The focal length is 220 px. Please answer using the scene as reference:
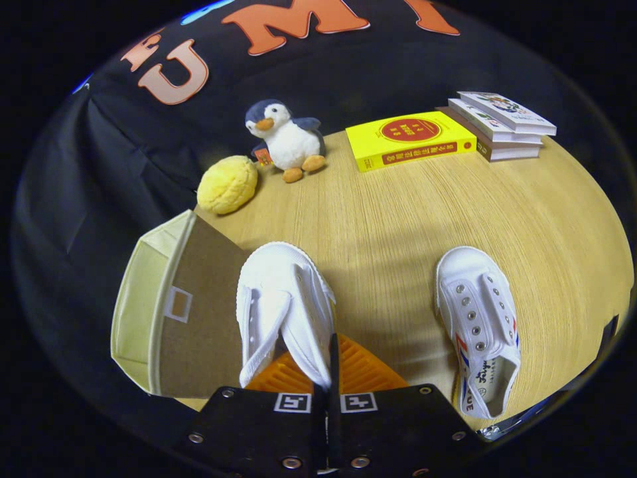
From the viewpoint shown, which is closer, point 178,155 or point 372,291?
point 372,291

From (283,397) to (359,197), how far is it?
1.182 ft

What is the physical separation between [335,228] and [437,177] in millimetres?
212

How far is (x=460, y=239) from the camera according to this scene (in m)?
0.256

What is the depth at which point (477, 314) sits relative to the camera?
14.8 cm

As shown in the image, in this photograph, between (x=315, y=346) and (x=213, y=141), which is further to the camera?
(x=213, y=141)

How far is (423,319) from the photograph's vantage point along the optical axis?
0.221m

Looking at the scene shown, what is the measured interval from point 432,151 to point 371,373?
429 millimetres

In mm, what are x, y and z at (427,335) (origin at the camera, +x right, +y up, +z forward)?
(127, -128, 207)

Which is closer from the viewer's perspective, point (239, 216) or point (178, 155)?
point (239, 216)

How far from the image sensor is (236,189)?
459mm

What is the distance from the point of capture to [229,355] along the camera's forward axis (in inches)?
9.11

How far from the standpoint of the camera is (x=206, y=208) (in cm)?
48.1

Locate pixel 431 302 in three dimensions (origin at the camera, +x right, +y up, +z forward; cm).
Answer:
(13.7, -8.7, 22.9)

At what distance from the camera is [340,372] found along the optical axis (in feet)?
0.287

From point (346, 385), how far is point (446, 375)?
0.188 meters

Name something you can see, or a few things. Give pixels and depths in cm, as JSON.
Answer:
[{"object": "round yellow plush ball", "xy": [227, 184], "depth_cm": 44.7}, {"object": "light wooden table", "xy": [424, 212], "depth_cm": 30.5}, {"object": "yellow book", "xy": [408, 139], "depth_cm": 36.6}, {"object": "white canvas slip-on shoe", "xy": [282, 309], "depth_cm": 11.8}]

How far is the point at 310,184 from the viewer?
17.82 inches
